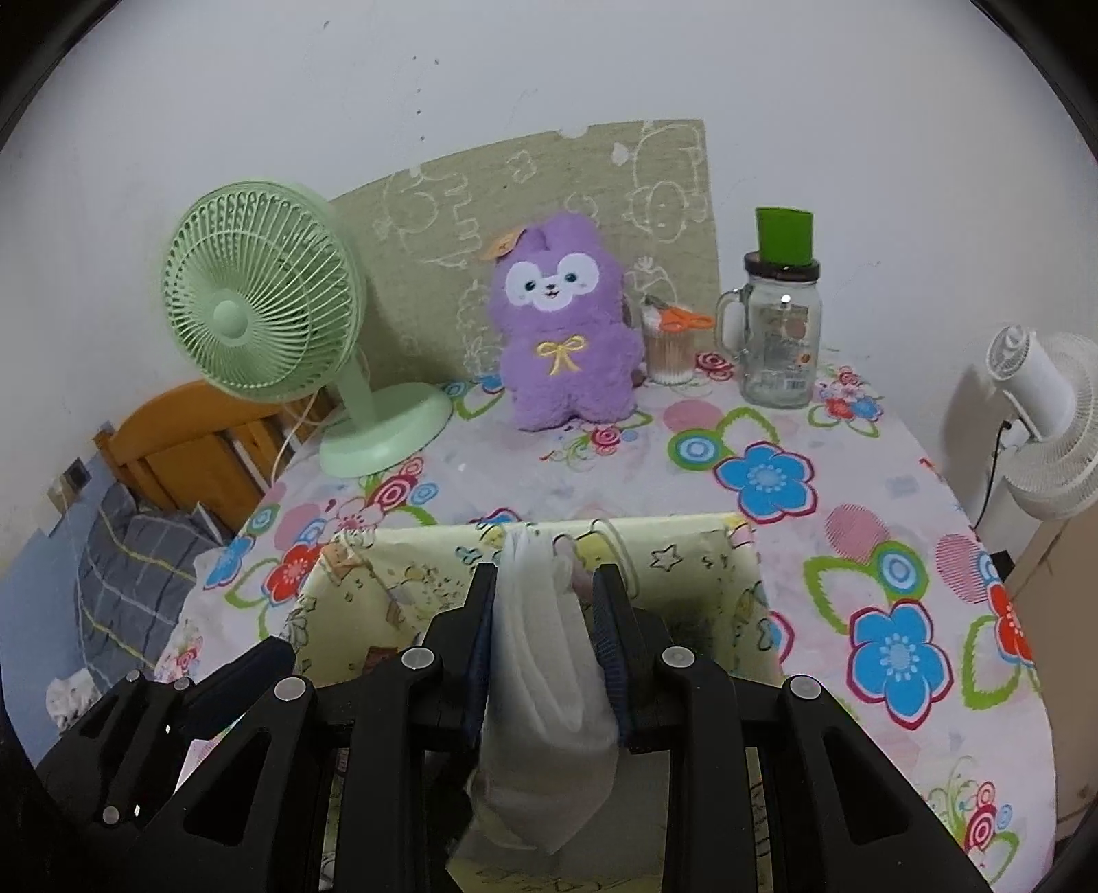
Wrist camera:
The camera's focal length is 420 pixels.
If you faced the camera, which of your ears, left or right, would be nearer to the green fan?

right

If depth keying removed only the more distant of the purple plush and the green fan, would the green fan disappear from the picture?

no

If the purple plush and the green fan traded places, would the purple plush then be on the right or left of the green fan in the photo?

left

